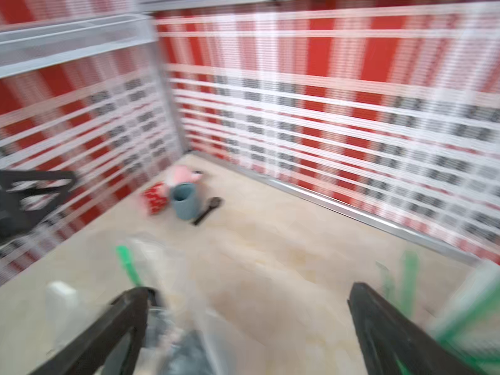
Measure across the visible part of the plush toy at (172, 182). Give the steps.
Physical size ≈ 15.6 cm
Endpoints: (145, 204), (190, 169)
Size in the image = √((190 − 145)² + (204 − 169)²) = 57 px
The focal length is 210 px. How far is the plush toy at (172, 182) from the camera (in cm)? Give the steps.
Distance = focal length × physical size / size in the image = 210 × 15.6 / 57 = 57.5 cm
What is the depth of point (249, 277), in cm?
46.5
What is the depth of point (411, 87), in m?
0.392
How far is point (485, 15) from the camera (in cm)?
29.7
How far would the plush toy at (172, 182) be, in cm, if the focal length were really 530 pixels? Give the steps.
Distance = focal length × physical size / size in the image = 530 × 15.6 / 57 = 145.1 cm
